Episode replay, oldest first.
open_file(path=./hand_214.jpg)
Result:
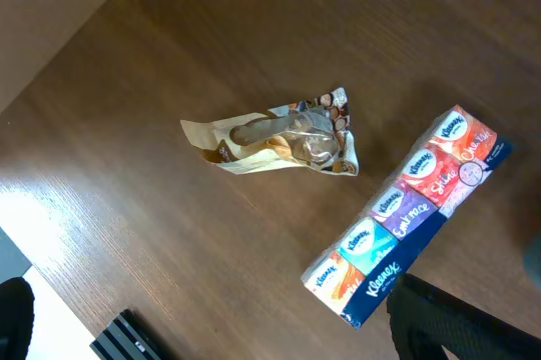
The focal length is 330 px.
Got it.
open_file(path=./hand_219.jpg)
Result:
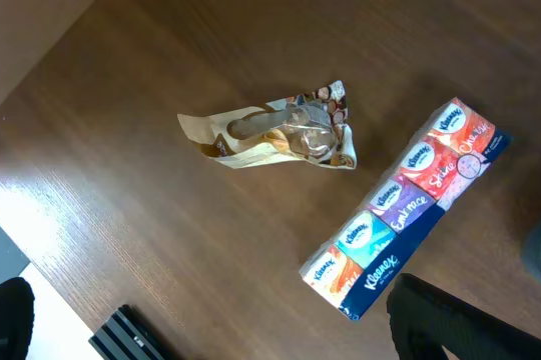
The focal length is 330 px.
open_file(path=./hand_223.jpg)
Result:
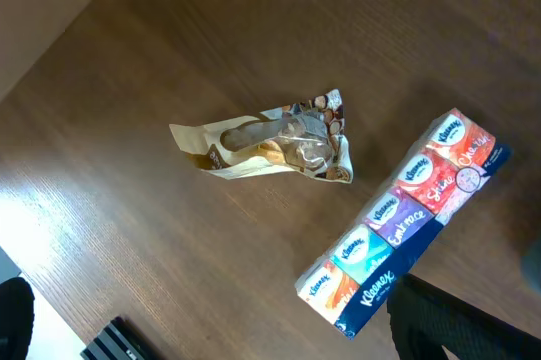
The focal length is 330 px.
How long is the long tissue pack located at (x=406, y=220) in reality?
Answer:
26.2 cm
